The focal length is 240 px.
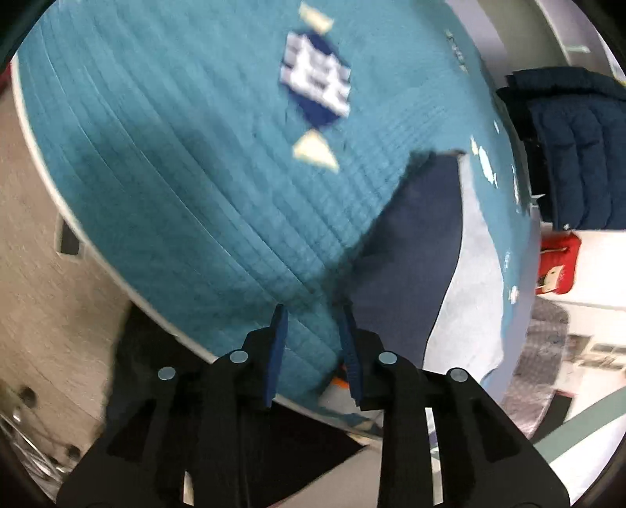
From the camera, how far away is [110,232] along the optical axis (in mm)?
93

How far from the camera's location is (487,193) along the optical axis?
380 mm

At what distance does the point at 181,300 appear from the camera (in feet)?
0.39

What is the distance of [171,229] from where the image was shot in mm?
113

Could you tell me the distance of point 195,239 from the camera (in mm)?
120

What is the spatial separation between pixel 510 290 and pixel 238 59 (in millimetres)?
867

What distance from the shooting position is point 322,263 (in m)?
0.17

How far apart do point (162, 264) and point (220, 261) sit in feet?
0.11

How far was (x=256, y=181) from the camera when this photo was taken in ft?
0.45

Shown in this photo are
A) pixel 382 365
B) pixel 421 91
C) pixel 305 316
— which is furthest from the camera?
pixel 421 91

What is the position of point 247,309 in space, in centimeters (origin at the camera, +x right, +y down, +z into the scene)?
(-4.0, 3.4, 13.9)

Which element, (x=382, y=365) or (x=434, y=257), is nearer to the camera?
(x=382, y=365)

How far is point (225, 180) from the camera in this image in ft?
0.42

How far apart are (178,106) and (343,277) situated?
161 mm

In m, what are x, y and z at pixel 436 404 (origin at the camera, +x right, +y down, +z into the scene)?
(0.043, 0.053, 0.063)

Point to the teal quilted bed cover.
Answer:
(176, 137)

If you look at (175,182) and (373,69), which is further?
(373,69)

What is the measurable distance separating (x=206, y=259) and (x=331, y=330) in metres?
0.10
